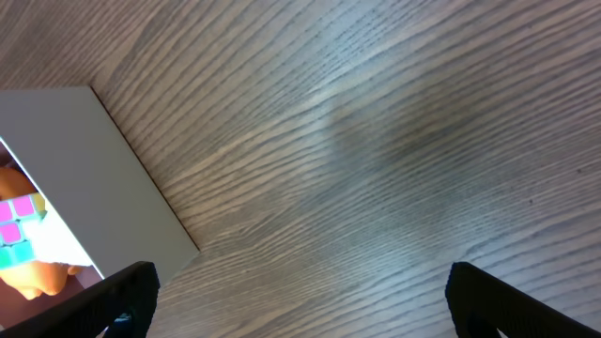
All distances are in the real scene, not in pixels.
Q: Report the point-to-point distance between the spot at x=378, y=157 and the spot at x=440, y=182.
A: 0.049 metres
Q: Report the point-to-point distance between the spot at x=499, y=314 and the spot at x=130, y=293.
A: 0.093 metres
Q: Report the point-to-point distance between the spot at x=154, y=295 and the spot at x=411, y=310.
A: 0.235 metres
Q: Depth-wise, which is further back, the spot at x=440, y=182 or the spot at x=499, y=314?
A: the spot at x=440, y=182
Q: Which is nearer to the camera, would you say: the spot at x=411, y=310 or the spot at x=484, y=68?
A: the spot at x=484, y=68
